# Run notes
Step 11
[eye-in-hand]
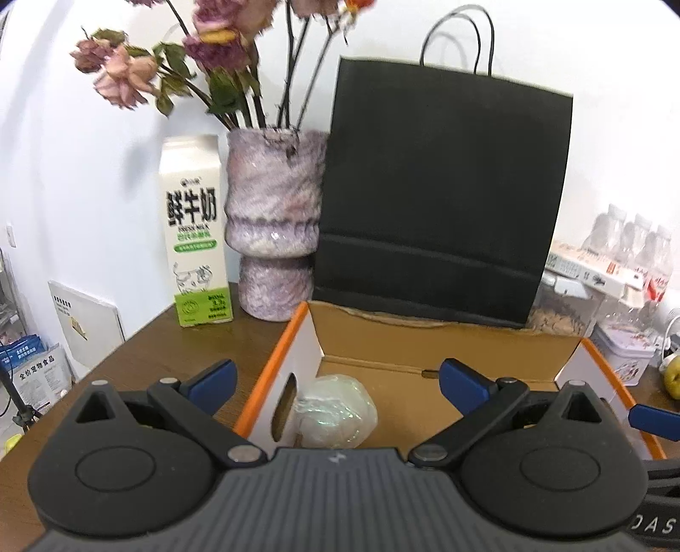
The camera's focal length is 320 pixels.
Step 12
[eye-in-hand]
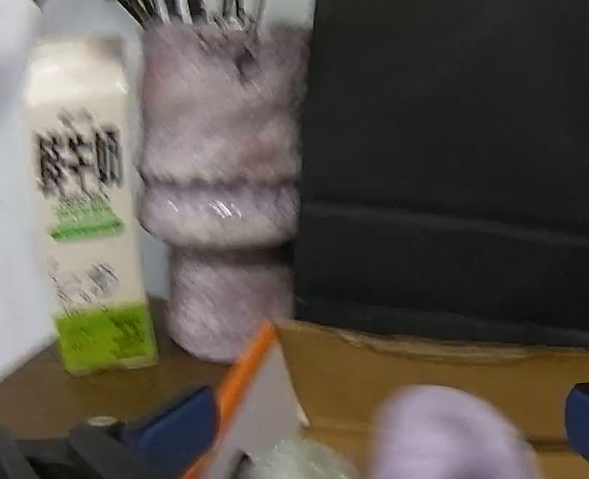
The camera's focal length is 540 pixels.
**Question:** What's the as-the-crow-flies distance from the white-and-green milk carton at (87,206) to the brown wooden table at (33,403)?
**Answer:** 5.6 inches

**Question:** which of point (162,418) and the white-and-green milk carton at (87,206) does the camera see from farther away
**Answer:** the white-and-green milk carton at (87,206)

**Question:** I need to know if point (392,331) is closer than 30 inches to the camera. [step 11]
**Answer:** yep

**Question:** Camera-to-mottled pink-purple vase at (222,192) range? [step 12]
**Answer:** 13.6 inches

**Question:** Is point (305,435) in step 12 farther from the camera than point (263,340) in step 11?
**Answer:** nope

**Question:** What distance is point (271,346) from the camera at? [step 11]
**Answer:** 14.2 inches

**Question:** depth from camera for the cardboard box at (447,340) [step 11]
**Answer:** 12.2 inches

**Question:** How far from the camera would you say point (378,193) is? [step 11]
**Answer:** 12.5 inches

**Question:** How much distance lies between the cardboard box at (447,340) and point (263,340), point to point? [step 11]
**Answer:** 8.3 inches

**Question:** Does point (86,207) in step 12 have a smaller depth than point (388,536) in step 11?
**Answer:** nope

